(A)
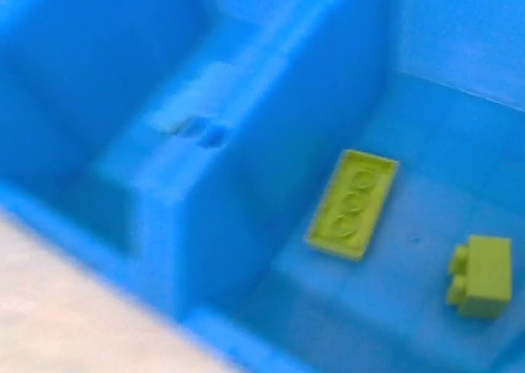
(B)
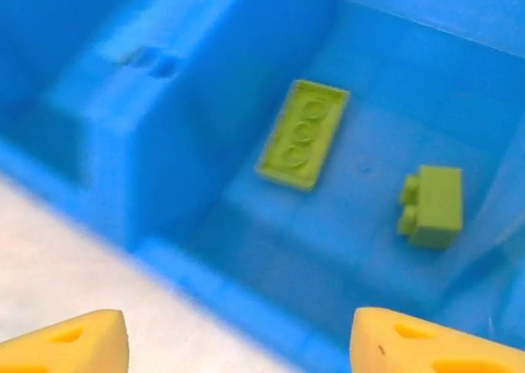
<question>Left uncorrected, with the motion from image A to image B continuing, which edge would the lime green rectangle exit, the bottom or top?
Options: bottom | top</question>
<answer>top</answer>
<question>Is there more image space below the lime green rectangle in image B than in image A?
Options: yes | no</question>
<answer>yes</answer>
